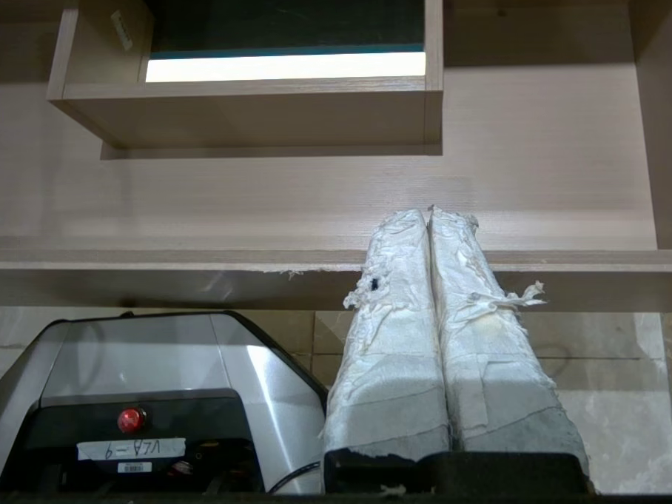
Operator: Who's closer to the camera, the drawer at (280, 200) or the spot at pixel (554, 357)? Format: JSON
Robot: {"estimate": "drawer at (280, 200)"}
